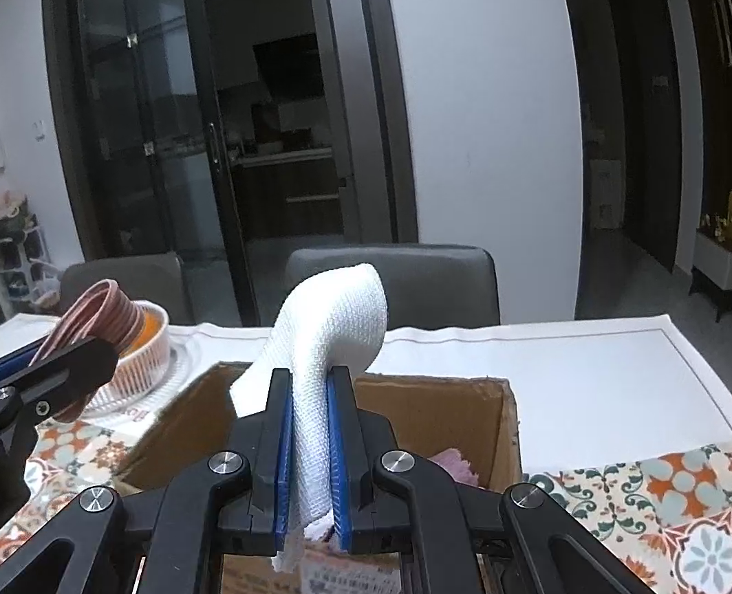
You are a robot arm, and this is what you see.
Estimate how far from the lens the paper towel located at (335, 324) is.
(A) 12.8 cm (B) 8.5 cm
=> (A)
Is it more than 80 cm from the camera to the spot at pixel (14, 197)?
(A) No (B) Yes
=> (B)
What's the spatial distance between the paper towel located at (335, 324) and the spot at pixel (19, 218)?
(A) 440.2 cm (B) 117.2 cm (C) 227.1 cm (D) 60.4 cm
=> (C)
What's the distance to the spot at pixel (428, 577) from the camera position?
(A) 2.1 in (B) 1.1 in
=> (A)
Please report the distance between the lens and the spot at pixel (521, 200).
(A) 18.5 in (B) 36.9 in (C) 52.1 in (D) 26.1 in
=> (C)
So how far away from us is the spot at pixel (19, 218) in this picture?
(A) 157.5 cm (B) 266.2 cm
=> (A)
